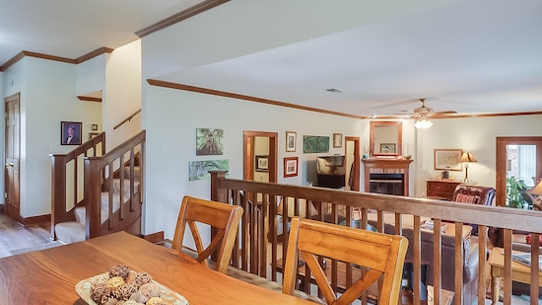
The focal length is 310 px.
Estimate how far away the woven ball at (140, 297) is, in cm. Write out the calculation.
Edge pixels: (131, 294), (147, 300)
Physical size: about 4.9 cm
Size in the image = sqrt((147 - 131)^2 + (300 - 294)^2) = 17 px
Depth = focal length * physical size / size in the image = 310 * 4.9 / 17 = 89.4 cm
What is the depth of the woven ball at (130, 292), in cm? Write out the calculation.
Edge pixels: (120, 291), (138, 291)
Physical size: about 5.5 cm
Size in the image = 138 - 120 = 18 px
Depth = focal length * physical size / size in the image = 310 * 5.5 / 18 = 94.7 cm
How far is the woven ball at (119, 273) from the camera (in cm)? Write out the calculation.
Edge pixels: (108, 272), (130, 272)
Physical size: about 7.4 cm
Size in the image = 130 - 108 = 22 px
Depth = focal length * physical size / size in the image = 310 * 7.4 / 22 = 104.3 cm
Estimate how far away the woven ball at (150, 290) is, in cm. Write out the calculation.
Edge pixels: (138, 290), (160, 290)
Physical size: about 6.8 cm
Size in the image = 160 - 138 = 22 px
Depth = focal length * physical size / size in the image = 310 * 6.8 / 22 = 95.8 cm
